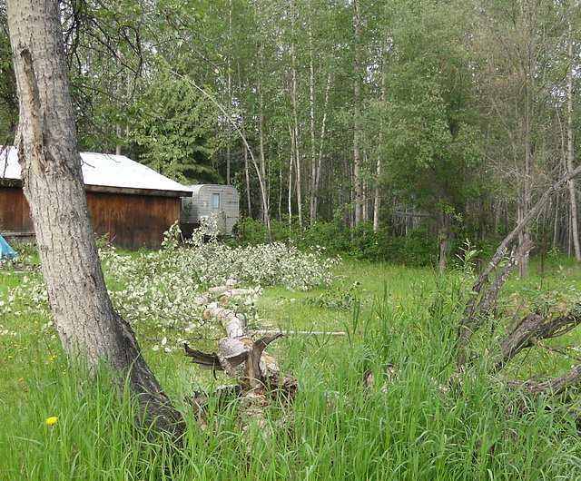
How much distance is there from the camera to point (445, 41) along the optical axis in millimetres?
16844

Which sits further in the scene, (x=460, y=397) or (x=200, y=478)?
(x=460, y=397)

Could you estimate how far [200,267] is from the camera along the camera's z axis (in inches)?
429

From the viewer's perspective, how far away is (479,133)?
1833 cm

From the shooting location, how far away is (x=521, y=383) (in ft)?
10.8

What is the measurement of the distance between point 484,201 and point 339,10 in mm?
9607

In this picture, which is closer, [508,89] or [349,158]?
[508,89]

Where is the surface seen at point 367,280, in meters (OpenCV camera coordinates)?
(1.94, 1.02, 13.07)

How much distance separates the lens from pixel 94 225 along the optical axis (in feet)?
57.9

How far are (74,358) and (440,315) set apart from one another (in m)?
2.66

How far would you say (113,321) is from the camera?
3.13 meters

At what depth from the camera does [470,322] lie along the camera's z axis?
4.20 meters

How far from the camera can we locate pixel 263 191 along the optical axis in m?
7.48

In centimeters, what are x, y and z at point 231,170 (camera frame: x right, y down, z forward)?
(-402, -476, 3488)

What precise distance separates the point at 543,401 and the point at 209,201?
23.2 metres

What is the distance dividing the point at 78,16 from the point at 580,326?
349 inches

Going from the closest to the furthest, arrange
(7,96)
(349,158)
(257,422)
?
(257,422) → (7,96) → (349,158)

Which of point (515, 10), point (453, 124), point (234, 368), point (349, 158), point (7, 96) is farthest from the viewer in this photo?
point (349, 158)

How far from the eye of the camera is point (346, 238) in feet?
71.4

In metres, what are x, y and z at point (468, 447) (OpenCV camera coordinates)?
(0.92, 1.07, 2.66)

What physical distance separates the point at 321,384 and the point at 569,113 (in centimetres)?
2214

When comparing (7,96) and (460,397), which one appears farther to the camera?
(7,96)

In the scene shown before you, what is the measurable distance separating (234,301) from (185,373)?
3577mm
